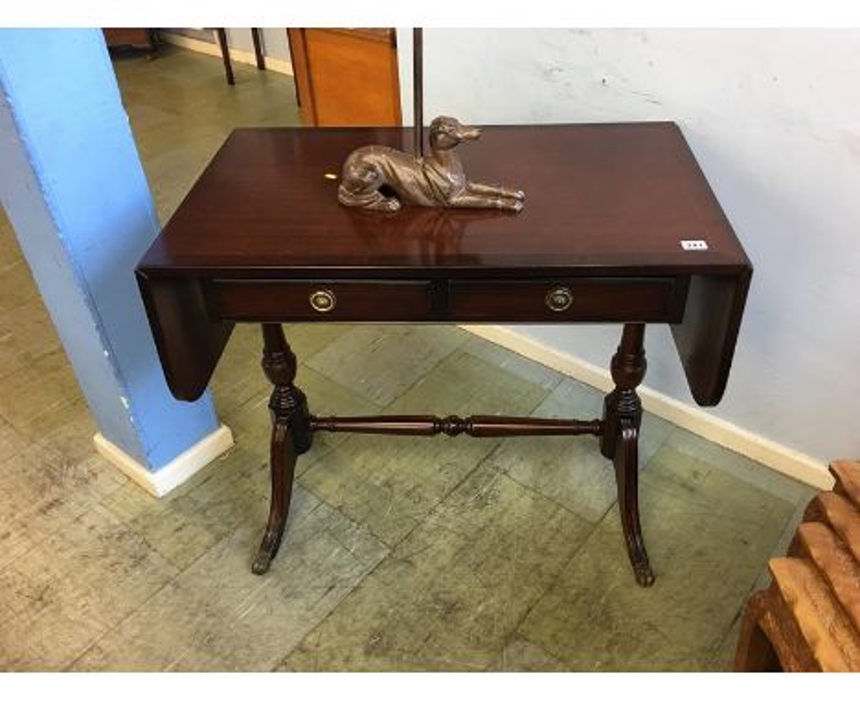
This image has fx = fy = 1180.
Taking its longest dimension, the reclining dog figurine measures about 0.29 m.
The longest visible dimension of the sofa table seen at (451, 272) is 0.94 m.
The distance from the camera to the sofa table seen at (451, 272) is 1.74 m.
